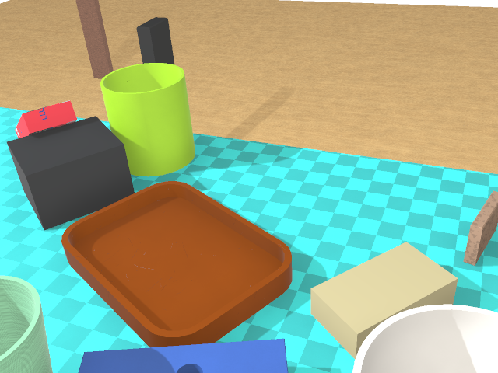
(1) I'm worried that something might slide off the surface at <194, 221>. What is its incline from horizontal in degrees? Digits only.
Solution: 0
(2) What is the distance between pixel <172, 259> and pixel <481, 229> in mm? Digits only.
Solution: 251
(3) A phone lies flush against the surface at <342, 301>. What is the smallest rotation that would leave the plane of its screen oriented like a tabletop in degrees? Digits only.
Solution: 0
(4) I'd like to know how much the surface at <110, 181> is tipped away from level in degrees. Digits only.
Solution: 90
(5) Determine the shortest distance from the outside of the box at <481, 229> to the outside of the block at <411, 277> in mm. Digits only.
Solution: 43
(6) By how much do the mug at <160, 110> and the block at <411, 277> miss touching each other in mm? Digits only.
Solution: 257
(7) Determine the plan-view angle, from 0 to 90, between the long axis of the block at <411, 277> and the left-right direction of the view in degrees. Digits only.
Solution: 30
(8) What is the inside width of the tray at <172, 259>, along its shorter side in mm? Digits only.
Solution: 122
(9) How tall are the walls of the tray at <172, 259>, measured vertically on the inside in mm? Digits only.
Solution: 16
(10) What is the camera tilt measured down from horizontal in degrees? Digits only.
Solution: 33
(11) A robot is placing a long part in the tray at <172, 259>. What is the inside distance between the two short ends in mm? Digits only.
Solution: 174
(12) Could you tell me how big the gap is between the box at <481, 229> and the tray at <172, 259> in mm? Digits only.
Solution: 141
